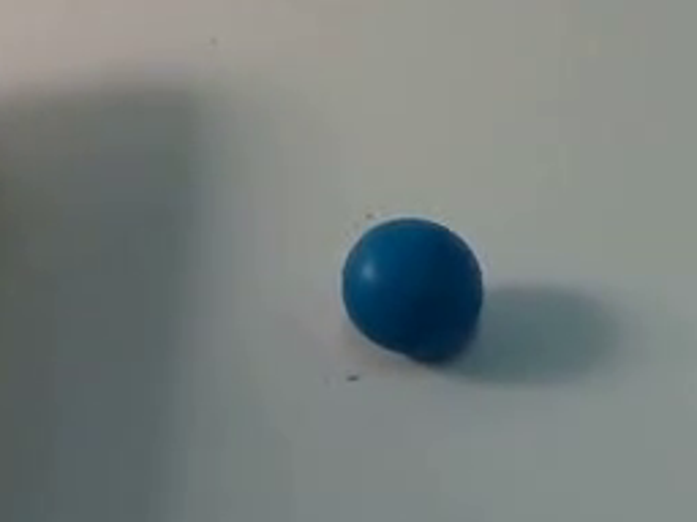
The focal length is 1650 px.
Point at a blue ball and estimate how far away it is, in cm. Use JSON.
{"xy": [412, 273], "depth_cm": 50.2}
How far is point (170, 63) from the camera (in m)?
0.644
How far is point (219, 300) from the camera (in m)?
0.556
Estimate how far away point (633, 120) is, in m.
0.596
